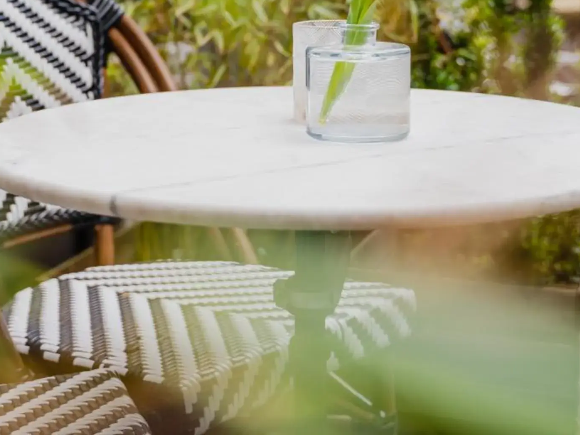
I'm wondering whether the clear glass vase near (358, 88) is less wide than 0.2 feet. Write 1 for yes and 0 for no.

0

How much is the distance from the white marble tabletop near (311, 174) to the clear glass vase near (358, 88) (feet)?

~0.4 feet

